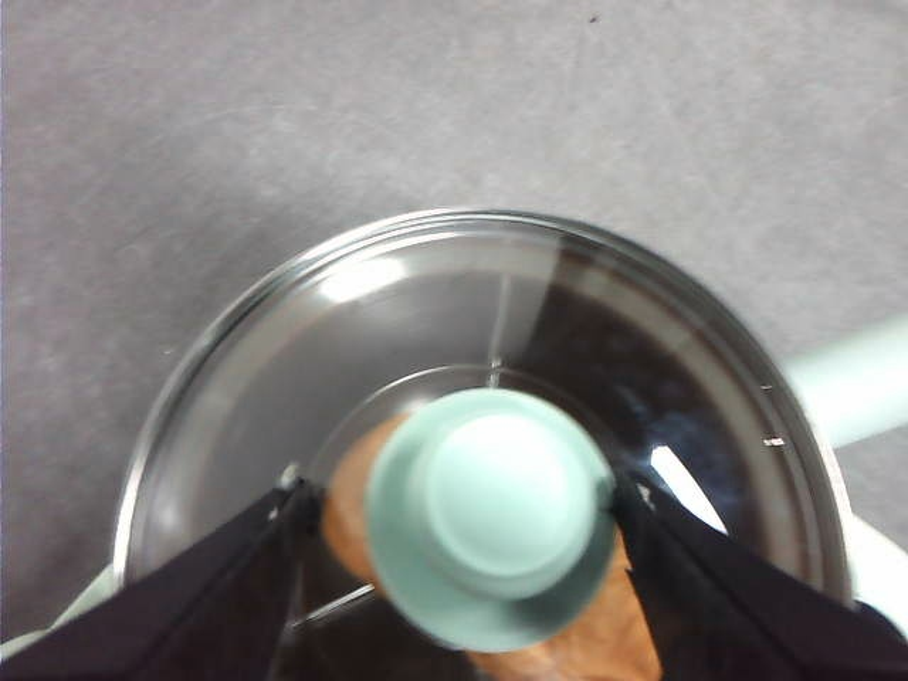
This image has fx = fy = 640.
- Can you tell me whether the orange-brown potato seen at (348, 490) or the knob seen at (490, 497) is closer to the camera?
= knob
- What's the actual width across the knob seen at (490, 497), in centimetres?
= 5
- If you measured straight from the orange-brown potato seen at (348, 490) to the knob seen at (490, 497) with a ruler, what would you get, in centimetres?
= 7
